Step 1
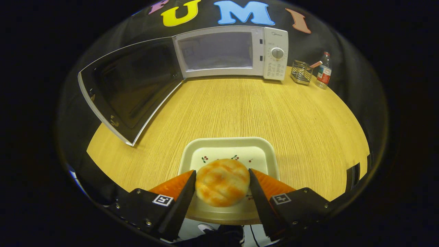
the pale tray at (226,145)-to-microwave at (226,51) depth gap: 11 centimeters
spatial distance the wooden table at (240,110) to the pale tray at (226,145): 12 centimeters
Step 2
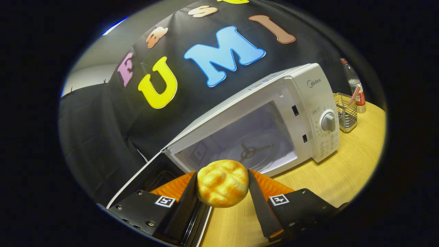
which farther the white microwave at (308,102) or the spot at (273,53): the spot at (273,53)
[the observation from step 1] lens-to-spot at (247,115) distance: 27 centimeters
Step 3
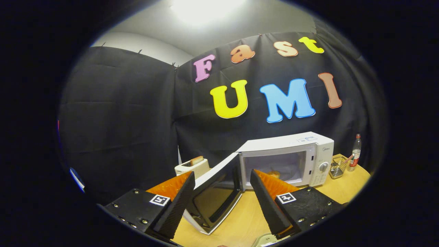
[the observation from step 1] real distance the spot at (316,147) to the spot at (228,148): 20 centimeters
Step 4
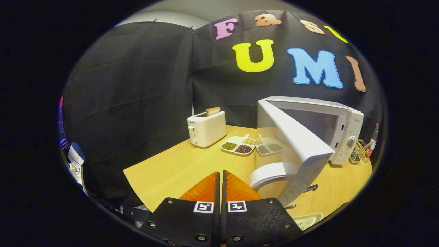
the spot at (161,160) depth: 43 centimeters
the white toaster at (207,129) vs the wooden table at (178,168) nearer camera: the wooden table
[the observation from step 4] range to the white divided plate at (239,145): 53 centimeters
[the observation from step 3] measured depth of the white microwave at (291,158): 52 centimeters
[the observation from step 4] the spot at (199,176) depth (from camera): 34 centimeters
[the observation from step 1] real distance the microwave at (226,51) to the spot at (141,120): 37 centimeters
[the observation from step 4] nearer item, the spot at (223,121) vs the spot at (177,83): the spot at (223,121)
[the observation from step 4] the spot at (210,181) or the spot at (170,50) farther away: the spot at (170,50)
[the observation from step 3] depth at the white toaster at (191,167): 53 centimeters
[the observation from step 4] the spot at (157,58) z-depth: 60 centimeters
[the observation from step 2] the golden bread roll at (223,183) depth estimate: 11 centimeters
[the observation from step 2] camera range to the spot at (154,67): 51 centimeters
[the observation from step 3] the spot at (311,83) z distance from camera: 53 centimeters
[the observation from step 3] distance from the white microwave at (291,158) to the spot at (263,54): 88 centimeters
